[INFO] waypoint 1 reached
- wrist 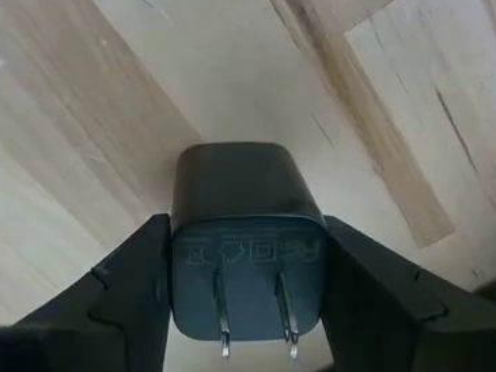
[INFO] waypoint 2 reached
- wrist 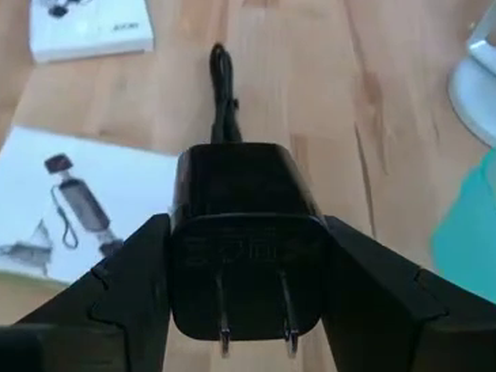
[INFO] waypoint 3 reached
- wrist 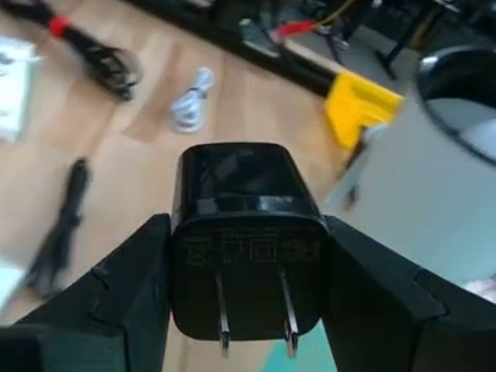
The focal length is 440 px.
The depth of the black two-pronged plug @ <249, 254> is 3.5 inches.
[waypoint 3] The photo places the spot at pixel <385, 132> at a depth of 10.6 inches.
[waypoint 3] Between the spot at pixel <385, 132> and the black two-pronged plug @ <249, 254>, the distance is 8.0 inches.
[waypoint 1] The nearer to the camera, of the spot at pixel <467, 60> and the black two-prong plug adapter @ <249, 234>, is the black two-prong plug adapter @ <249, 234>.
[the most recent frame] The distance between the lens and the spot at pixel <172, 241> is 3.5 inches.
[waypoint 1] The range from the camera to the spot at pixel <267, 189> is 3.7 inches.
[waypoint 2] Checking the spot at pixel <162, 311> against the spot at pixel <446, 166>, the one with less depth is the spot at pixel <162, 311>.
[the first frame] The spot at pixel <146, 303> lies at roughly 2.9 inches from the camera.
